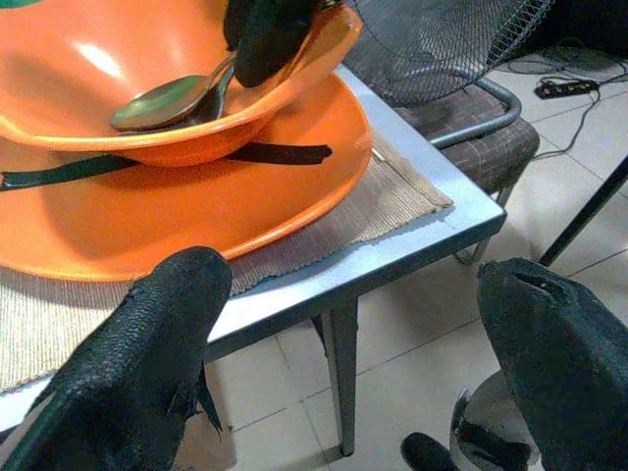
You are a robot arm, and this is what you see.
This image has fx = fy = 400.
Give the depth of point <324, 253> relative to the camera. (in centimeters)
18.2

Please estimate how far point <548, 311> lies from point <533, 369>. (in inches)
0.5

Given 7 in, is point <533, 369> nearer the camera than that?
Yes

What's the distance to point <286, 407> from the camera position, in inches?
31.1

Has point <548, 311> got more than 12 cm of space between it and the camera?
No

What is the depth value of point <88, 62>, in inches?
9.1

